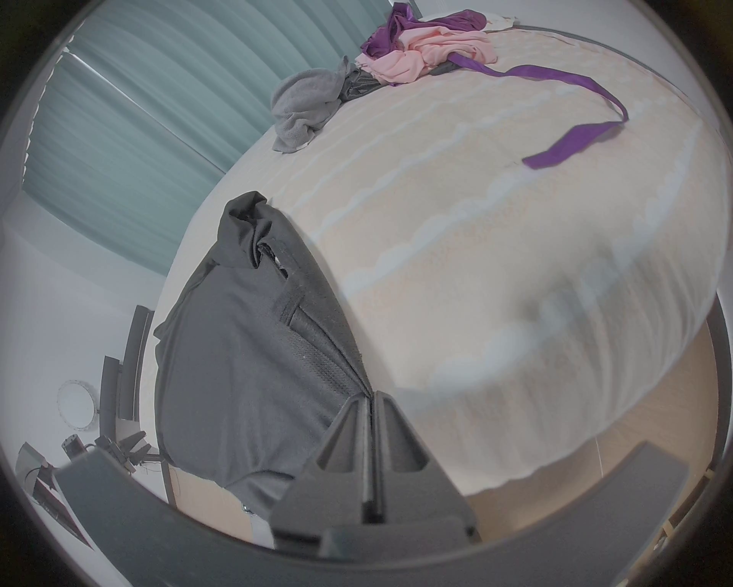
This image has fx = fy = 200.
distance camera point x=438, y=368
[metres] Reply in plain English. From the viewpoint of this photo, point x=438, y=368 is 0.084 metres away.
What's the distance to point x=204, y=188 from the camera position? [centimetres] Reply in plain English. The range from the camera to point x=204, y=188 is 123.1 centimetres.
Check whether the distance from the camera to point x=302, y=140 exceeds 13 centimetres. yes
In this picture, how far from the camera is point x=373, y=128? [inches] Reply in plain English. Looking through the camera, point x=373, y=128 is about 8.0 inches away.
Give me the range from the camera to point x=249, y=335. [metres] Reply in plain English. The camera is separated from point x=249, y=335 by 0.156 metres.
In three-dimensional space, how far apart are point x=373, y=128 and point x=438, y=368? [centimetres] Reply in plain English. Measured point to point, point x=373, y=128 and point x=438, y=368 are 27.1 centimetres apart.
